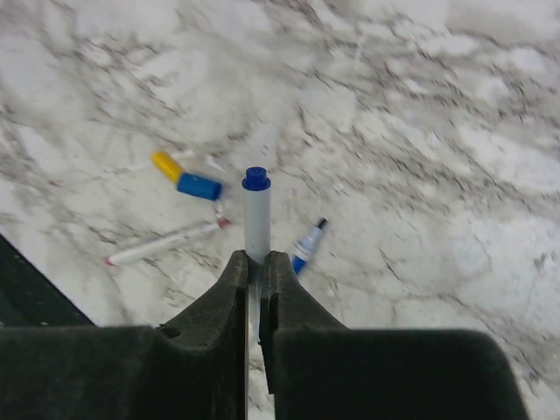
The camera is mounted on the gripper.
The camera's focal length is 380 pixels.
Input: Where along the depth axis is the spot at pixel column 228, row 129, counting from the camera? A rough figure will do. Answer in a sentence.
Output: The spot at pixel column 228, row 129 is at a depth of 287 millimeters.
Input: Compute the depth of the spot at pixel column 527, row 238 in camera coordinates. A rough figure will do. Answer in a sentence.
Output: In camera coordinates, the spot at pixel column 527, row 238 has a depth of 232 millimeters.
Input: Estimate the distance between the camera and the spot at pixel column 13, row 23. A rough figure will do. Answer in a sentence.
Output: Relative to the camera, the spot at pixel column 13, row 23 sits at a depth of 347 millimeters.
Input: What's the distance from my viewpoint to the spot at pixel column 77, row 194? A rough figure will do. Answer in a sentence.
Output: In this image, the depth of the spot at pixel column 77, row 194 is roughly 328 millimeters.
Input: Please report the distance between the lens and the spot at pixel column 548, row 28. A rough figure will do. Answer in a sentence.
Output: The camera depth at the spot at pixel column 548, row 28 is 228 millimeters.
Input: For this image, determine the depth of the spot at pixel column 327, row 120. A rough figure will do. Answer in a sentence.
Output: Along the camera's viewing axis, the spot at pixel column 327, row 120 is 266 millimeters out.
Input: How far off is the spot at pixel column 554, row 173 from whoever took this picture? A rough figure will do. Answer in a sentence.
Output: The spot at pixel column 554, row 173 lies at roughly 228 millimeters from the camera.
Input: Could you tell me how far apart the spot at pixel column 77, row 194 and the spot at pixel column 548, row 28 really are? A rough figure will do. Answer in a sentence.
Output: The distance separating the spot at pixel column 77, row 194 and the spot at pixel column 548, row 28 is roughly 366 millimeters.
